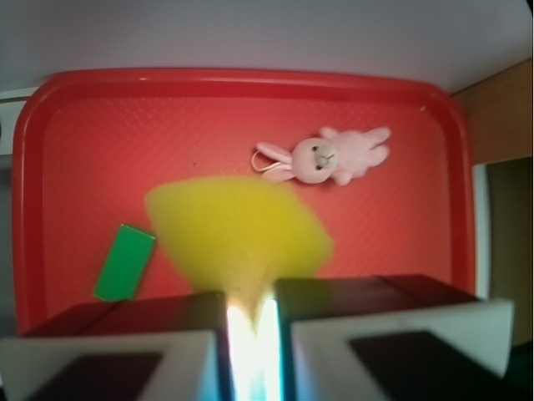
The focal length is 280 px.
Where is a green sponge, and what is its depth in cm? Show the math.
Location: (130, 252)
Edge pixels: (106, 259), (142, 273)
Apparent size = √((142 − 106)² + (273 − 259)²) = 39 px
Real size ≈ 3.0 cm
Depth = focal length × real size ÷ apparent size = 280 × 3.0 ÷ 39 = 21.5 cm
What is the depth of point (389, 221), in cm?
25.3
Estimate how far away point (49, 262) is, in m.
0.212
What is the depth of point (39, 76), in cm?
21.1
